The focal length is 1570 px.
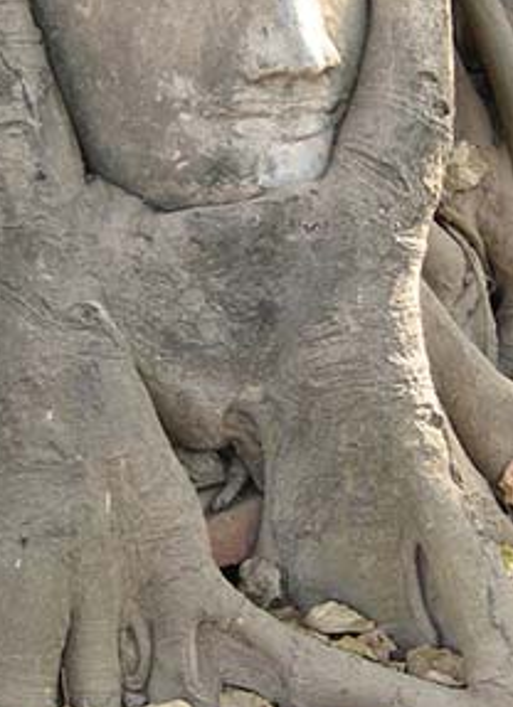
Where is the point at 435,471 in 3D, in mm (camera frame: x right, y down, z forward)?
(333, 220, 2929)

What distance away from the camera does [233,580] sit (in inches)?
119

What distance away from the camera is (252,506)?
3026 mm

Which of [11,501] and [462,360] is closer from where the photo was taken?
[11,501]

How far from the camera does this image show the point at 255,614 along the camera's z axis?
2814 mm

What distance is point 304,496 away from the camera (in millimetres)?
2945

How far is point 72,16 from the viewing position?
116 inches

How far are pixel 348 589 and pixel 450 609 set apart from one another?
0.20 metres

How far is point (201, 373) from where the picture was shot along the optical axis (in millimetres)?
2885

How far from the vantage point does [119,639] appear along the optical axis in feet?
9.24

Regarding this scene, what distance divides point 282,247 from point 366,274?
16 centimetres

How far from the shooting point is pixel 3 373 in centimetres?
281

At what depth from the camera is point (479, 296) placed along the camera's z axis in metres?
3.58

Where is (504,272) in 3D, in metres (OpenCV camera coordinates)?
(0.59, -0.19, 3.72)

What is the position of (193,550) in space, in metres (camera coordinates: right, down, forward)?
(-0.11, 0.35, 2.82)

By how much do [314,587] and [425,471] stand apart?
0.31 metres

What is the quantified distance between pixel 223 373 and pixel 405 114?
610mm

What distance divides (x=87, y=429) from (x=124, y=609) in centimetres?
33

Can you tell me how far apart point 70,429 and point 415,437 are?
64cm
